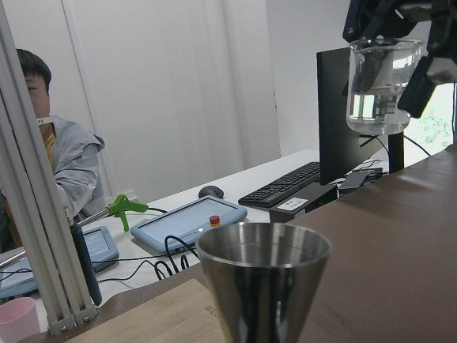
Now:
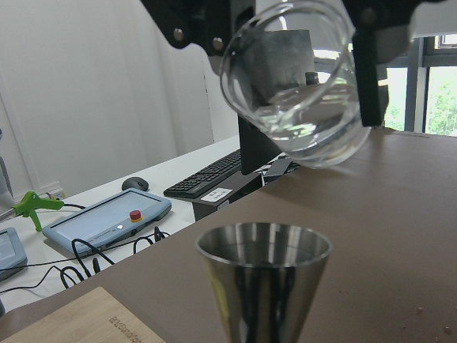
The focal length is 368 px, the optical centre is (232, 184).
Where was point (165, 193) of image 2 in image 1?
[240, 201]
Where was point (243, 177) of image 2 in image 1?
[320, 188]
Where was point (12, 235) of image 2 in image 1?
[105, 233]
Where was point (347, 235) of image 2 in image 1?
[432, 247]
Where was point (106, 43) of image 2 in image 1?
[182, 62]
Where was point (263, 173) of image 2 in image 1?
[338, 185]
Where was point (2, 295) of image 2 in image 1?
[100, 284]
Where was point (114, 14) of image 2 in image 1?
[190, 35]
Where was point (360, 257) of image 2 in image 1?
[447, 268]
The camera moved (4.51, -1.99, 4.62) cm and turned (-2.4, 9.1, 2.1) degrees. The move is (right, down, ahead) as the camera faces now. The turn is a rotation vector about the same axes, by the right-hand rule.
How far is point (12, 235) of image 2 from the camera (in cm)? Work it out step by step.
In image 1: (105, 233)
Lens distortion: small
Without the rotation = (105, 233) rotated by (2.4, -9.1, -2.1) degrees = (38, 226)
Parallax in x = 38 - 12 = 26 px
Pixels from centre = 38 - 232 = -194 px
Depth = (focal length * move right - pixels from centre * move ahead) / parallax = (368 * 4.51 - (-194) * 4.62) / 26 = (1659.68 - (-896.28)) / 26 = 2555.96 / 26 = 98.3 cm
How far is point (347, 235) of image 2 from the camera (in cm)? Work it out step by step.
In image 1: (432, 247)
Lens distortion: small
Without the rotation = (432, 247) rotated by (2.4, -9.1, -2.1) degrees = (363, 222)
Parallax in x = 363 - 347 = 16 px
Pixels from centre = 363 - 232 = 131 px
Depth = (focal length * move right - pixels from centre * move ahead) / parallax = (368 * 4.51 - 131 * 4.62) / 16 = (1659.68 - 605.22) / 16 = 1054.46 / 16 = 65.9 cm
